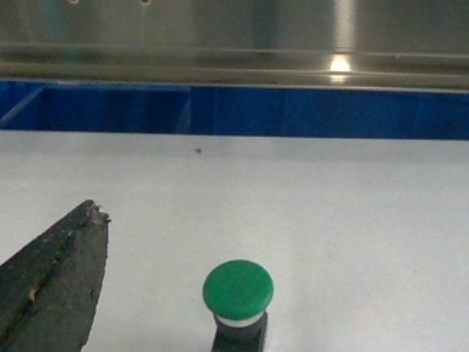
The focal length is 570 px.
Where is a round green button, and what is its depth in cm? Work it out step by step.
Location: (238, 291)
Opposite edges: (203, 290), (272, 290)
Size in the image = 272 − 203 = 69 px
True size ≈ 3.7 cm
Distance from the camera = focal length × true size / size in the image = 570 × 3.7 / 69 = 30.6 cm
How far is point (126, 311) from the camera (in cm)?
37.4
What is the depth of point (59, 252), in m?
0.08
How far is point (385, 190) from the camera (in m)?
0.49
